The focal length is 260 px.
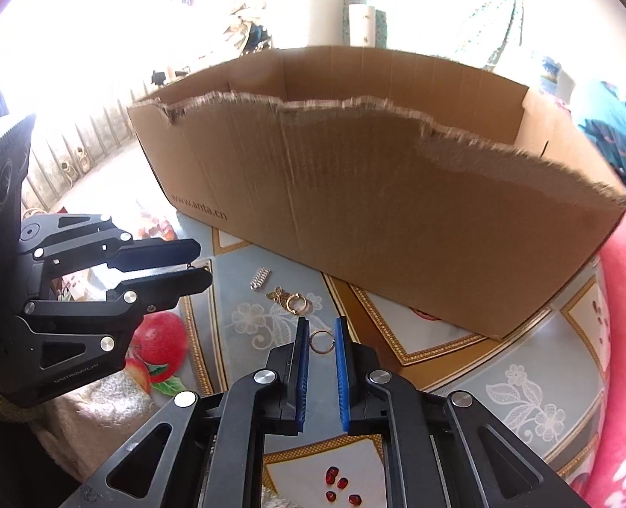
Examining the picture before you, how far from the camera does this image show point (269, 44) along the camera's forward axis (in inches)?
64.14

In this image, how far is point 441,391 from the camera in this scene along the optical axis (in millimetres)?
106

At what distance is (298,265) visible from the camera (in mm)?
165

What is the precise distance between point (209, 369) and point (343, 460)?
8.3 cm

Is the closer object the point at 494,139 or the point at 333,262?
the point at 333,262

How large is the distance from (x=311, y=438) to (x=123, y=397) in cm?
11.0

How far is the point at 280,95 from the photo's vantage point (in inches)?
10.94

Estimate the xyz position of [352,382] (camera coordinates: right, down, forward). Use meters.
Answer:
(0.012, 0.040, 0.074)

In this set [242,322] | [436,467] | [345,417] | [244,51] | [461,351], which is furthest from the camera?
[244,51]

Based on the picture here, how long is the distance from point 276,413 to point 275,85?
1.045 feet

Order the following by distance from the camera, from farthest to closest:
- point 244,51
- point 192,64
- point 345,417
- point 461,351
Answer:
1. point 244,51
2. point 192,64
3. point 461,351
4. point 345,417

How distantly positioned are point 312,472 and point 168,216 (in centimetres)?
23.2

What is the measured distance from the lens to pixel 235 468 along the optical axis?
4.1cm

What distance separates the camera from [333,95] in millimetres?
256

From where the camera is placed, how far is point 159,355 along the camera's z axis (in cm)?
12.7

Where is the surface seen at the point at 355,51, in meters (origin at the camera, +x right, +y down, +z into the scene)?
(0.040, -0.207, 0.206)

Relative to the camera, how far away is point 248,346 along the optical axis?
5.18 inches

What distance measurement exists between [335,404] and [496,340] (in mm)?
96

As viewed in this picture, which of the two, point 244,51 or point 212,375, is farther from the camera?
point 244,51

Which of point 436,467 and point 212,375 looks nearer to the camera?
point 436,467

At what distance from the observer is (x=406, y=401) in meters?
0.062

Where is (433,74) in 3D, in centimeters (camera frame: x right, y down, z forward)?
(11.0, -16.9, 18.4)

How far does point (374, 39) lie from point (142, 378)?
213.5cm
